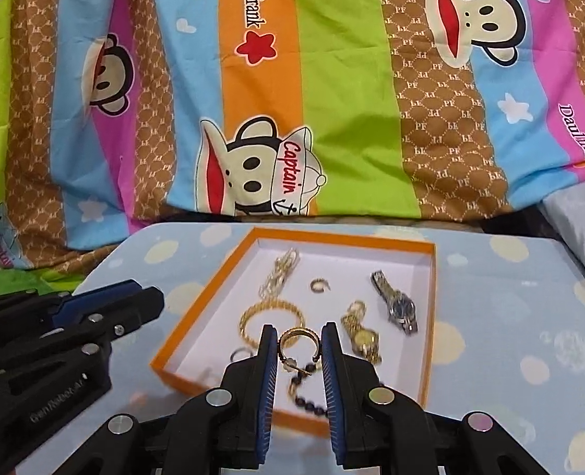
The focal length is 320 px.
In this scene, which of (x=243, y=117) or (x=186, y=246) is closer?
(x=186, y=246)

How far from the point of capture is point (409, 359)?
238mm

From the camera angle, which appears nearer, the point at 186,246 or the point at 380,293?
the point at 380,293

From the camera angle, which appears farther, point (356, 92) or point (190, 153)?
point (190, 153)

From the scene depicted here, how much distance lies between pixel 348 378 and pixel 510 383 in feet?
0.664

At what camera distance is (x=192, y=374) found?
0.257m

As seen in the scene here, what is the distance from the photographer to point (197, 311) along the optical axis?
11.38 inches

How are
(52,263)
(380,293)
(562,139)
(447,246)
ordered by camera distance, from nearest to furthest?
(380,293) → (447,246) → (562,139) → (52,263)

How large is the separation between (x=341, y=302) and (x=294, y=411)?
12.0cm

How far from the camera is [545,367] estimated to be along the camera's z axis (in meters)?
0.193

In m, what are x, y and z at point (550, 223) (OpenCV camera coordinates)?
(0.356, -0.026, 0.342)

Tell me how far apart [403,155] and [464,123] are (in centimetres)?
11.3

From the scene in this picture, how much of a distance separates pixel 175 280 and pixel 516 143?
528mm

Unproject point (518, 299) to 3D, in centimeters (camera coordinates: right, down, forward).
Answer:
(22.5, 5.9, 26.1)

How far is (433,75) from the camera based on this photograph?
0.443 meters

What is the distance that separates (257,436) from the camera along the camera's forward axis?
0.223 feet

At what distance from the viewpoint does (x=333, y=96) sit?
469 millimetres

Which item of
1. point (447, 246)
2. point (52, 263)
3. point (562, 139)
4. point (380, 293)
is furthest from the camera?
point (52, 263)

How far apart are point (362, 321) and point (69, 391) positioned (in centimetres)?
24.7

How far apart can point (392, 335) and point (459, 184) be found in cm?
26.1

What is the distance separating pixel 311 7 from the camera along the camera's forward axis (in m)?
0.454

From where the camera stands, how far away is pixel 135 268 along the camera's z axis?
1.343 feet

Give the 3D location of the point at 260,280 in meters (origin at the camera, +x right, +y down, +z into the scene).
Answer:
(-0.035, 0.047, 0.349)
